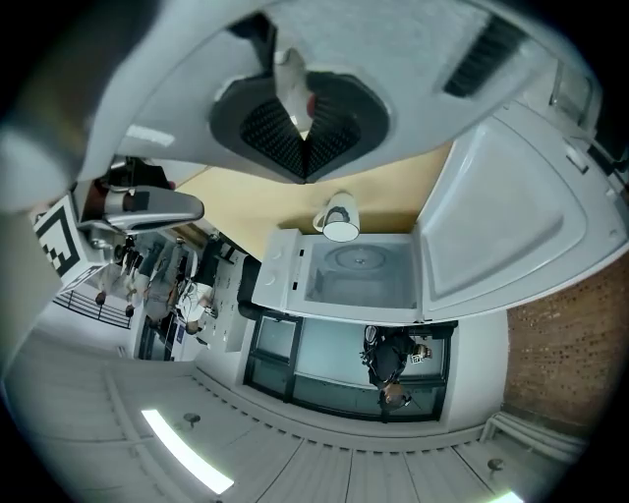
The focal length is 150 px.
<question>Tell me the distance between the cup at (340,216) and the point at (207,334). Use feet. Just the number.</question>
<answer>10.4</answer>
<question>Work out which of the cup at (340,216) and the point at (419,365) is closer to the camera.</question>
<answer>cup at (340,216)</answer>
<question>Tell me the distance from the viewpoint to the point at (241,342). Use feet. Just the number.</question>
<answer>7.7</answer>
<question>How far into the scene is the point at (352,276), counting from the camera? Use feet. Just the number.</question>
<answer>2.0</answer>
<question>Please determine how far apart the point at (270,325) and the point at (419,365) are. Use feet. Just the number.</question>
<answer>8.7</answer>
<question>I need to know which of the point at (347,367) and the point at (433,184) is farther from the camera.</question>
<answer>point at (347,367)</answer>
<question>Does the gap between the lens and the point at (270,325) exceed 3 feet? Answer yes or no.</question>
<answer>Yes.</answer>
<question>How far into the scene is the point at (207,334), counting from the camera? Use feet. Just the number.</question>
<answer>7.2</answer>
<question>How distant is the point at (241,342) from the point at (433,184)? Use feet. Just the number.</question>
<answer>10.4</answer>
